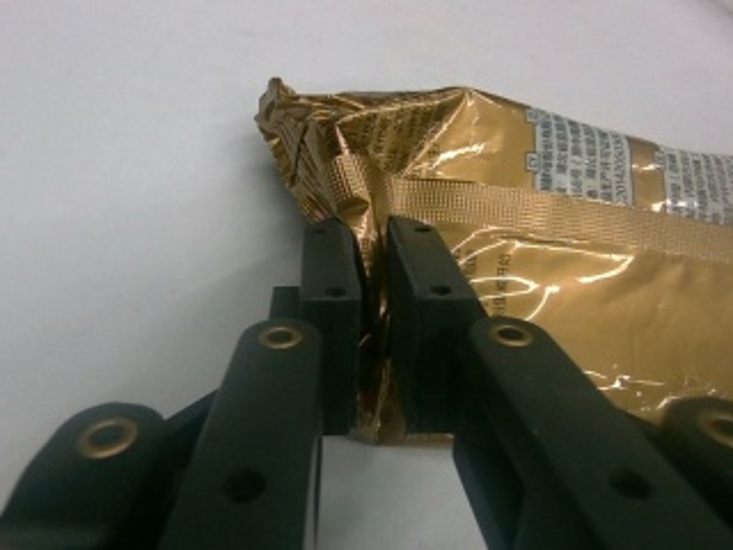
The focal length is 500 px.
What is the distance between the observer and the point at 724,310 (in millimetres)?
109

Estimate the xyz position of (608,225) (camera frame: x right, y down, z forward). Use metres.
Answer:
(0.051, -0.010, 0.108)

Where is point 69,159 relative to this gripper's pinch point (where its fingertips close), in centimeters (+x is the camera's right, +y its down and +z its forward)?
(-7.4, -3.0, 0.3)

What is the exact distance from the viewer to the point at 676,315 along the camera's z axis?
10.6 cm

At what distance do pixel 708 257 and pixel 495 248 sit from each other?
0.048m

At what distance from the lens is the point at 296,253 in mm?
122

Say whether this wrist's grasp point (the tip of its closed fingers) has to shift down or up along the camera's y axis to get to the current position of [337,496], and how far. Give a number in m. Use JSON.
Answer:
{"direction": "down", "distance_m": 0.041}

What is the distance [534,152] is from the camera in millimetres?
110

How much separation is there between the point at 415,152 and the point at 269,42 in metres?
0.085

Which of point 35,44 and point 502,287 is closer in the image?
point 502,287

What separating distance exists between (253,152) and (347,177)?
46 mm

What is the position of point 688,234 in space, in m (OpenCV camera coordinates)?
(0.069, -0.009, 0.111)

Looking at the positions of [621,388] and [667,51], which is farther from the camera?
[667,51]

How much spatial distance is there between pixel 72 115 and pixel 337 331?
0.322 ft

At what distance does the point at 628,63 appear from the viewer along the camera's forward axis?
22.5 cm

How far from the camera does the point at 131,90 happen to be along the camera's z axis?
132 millimetres

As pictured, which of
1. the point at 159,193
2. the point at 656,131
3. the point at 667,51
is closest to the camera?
the point at 159,193

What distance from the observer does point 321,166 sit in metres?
0.101

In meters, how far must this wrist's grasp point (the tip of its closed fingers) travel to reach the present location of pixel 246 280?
0.031

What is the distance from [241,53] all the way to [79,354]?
104 mm

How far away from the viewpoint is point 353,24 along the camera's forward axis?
179 millimetres

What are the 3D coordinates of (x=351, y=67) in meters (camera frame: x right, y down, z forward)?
(-0.005, -0.069, 0.165)

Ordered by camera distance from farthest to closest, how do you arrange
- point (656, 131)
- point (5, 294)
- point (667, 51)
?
point (667, 51) > point (656, 131) > point (5, 294)

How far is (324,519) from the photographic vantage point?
94 millimetres

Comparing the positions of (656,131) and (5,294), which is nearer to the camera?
(5,294)

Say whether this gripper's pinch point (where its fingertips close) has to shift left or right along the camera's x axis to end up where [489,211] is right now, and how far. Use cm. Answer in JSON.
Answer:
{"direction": "right", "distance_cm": 2.2}
